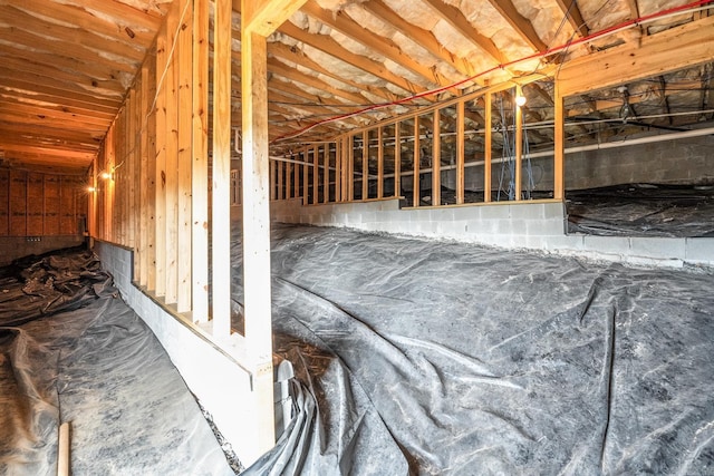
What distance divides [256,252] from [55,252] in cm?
870

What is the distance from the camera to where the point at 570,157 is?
5816mm

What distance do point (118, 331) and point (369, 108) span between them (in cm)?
357

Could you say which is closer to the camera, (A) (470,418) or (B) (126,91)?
(A) (470,418)

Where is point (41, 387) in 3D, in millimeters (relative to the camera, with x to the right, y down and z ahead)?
(-2040, 968, 2084)

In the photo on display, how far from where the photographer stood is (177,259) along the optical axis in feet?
7.11

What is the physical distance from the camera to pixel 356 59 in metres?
2.88

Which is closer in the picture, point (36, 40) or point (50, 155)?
point (36, 40)

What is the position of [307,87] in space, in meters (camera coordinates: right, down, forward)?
(-0.55, -1.67, 3.56)

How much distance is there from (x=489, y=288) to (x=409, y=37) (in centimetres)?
205

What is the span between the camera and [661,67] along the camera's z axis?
2625 mm

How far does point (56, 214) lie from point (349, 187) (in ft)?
25.0

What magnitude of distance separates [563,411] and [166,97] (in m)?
3.07

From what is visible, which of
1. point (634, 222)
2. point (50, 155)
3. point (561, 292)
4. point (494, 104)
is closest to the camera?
point (561, 292)

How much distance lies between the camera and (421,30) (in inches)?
103

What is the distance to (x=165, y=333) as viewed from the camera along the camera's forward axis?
2395 mm

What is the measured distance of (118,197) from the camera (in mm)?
4312

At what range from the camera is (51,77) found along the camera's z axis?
121 inches

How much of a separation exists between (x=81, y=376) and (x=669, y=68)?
5.04 meters

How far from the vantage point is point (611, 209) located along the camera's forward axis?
382 centimetres

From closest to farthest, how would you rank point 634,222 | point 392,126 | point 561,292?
point 561,292
point 634,222
point 392,126

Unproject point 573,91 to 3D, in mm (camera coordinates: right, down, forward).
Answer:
(2062, -1389, 3059)

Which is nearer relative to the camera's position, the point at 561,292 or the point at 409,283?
the point at 561,292
